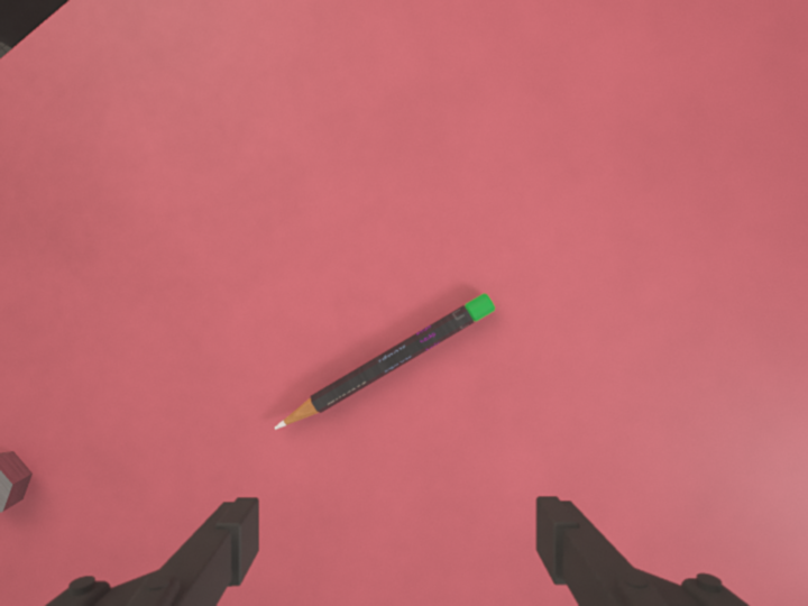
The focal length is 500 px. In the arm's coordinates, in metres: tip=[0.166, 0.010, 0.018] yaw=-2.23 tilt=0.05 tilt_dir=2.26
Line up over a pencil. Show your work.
Pencil: at (393, 358)
Where the gripper would land: (400, 416)
Error right in the image ≈ -0.002 m
Error up in the image ≈ 0.031 m
Image right, in the arm's axes = (cos(yaw), sin(yaw)) = (cos(-2.23), sin(-2.23)) = (-0.612, -0.790)
Image up, in the arm's axes = (-sin(yaw), cos(yaw)) = (0.790, -0.612)
Move = error right × image right + error up × image up = -0.002 × (-0.612, -0.790) + 0.031 × (0.790, -0.612) = (0.026, -0.017) m
Target = tip + move = (0.166, 0.010) + (0.026, -0.017) = (0.192, -0.007) m
Length of the move = √(0.026² + (-0.017)²) = 0.031 m
Lined up before the move (within 0.02 m)? 0.031 ≥ 0.02, so no
